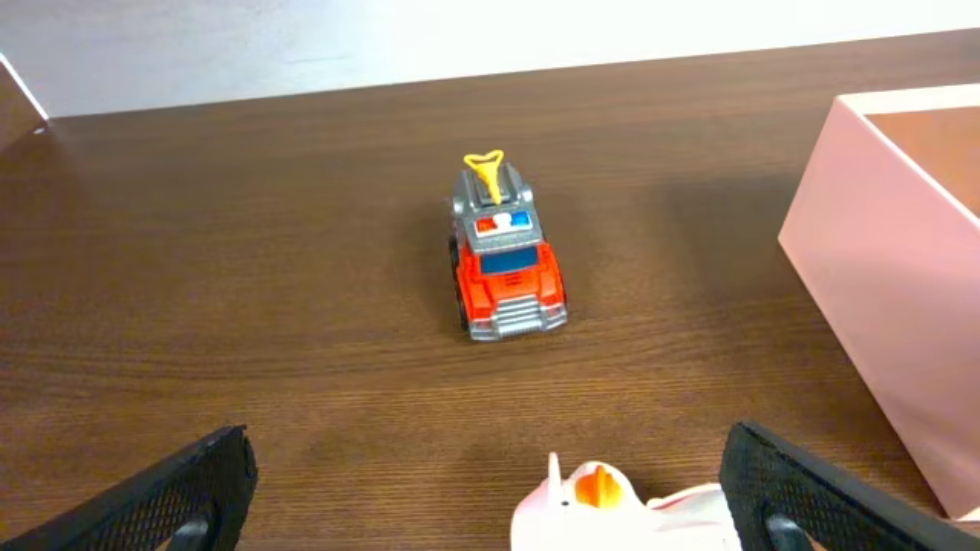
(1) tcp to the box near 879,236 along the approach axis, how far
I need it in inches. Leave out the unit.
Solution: 5.9
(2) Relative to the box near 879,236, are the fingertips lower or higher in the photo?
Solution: lower
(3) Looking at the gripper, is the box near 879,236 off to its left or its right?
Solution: right
